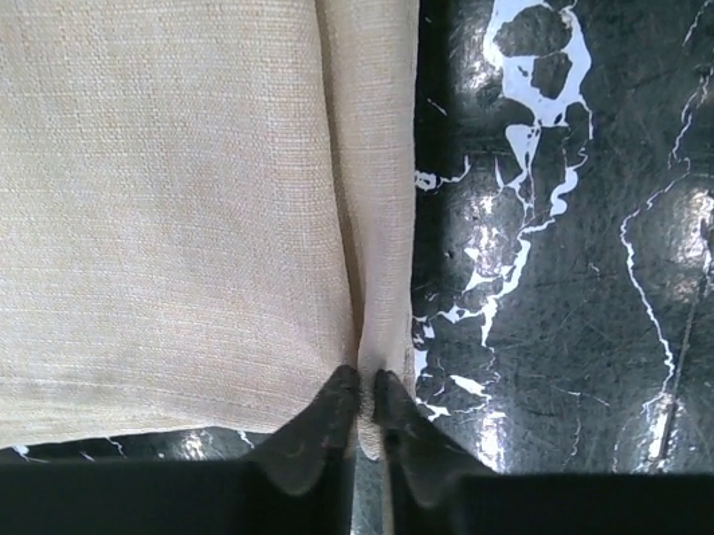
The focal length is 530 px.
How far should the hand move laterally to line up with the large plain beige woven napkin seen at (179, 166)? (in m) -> 0.050 m left
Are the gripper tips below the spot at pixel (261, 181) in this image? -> yes
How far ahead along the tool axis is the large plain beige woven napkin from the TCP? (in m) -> 0.036 m
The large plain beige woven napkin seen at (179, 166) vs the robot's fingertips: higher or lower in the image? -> higher
